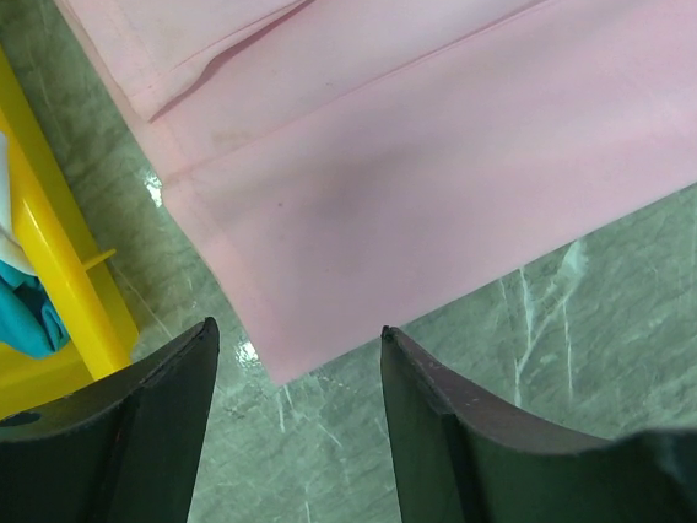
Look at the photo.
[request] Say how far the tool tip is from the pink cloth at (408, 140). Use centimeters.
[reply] ~12.2 cm
